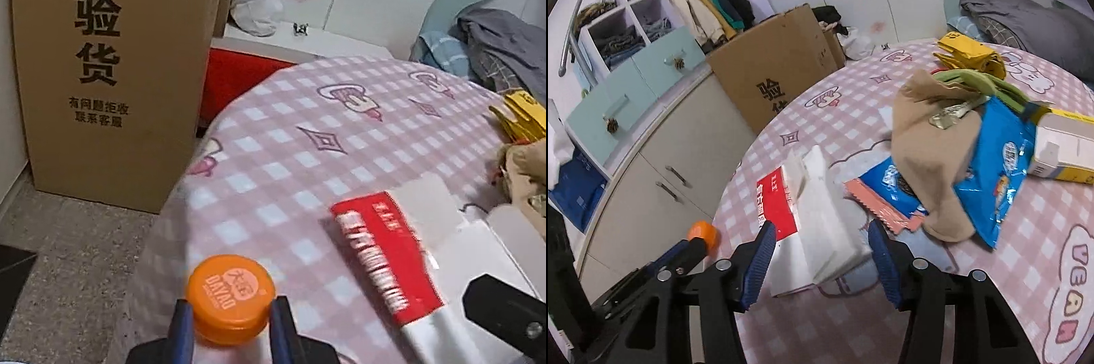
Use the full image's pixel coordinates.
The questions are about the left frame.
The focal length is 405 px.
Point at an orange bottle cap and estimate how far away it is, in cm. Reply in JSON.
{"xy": [230, 298], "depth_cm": 12.0}
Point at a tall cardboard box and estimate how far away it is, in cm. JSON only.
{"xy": [114, 48], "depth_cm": 78.2}
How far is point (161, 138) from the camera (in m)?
0.945
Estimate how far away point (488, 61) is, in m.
1.001
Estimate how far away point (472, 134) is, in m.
0.296
